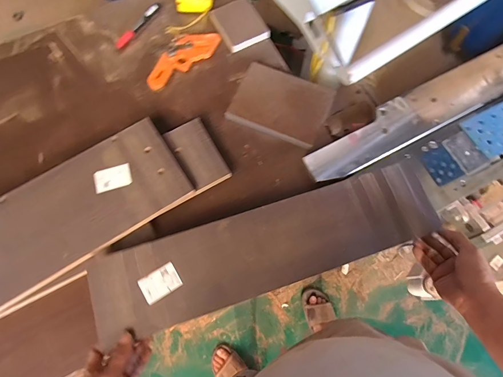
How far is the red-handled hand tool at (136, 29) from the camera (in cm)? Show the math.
Edge pixels: (159, 3), (116, 48)
True size parallel to the image plane ≈ 14.3 cm
Size in the image = √((159 - 116)² + (48 - 3)²) = 62 px
Focal length ≈ 320 px
Distance from the camera = focal length × true size / size in the image = 320 × 14.3 / 62 = 73.8 cm
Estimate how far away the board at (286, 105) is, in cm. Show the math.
Edge pixels: (238, 87), (325, 120)
True size parallel to the image plane ≈ 19.3 cm
Size in the image = √((325 - 238)² + (120 - 87)²) = 93 px
Distance from the camera = focal length × true size / size in the image = 320 × 19.3 / 93 = 66.4 cm
